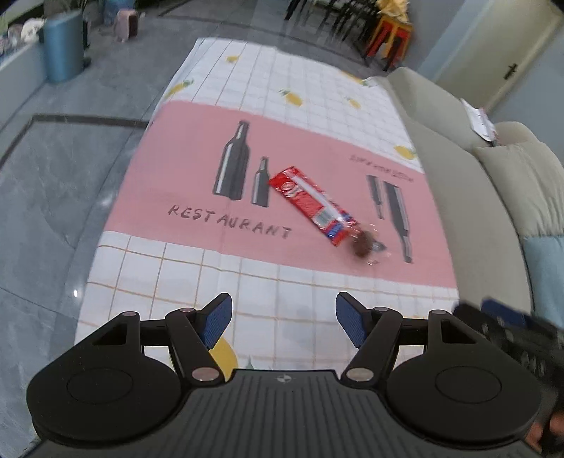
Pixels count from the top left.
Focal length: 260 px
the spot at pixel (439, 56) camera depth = 160 centimetres
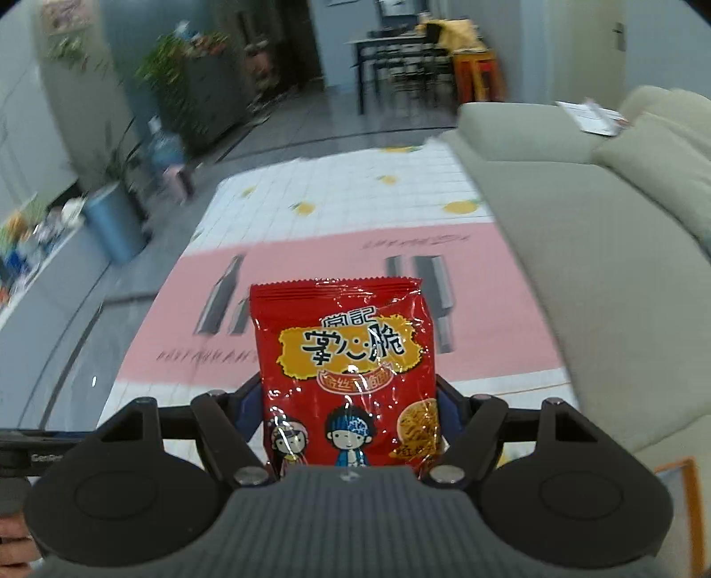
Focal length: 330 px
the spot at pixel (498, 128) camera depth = 72 centimetres
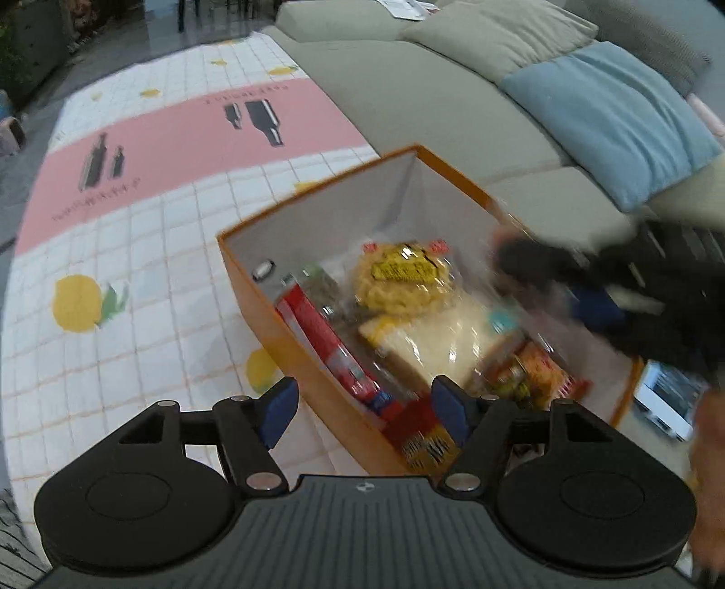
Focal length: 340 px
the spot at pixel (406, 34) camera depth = 80 centimetres
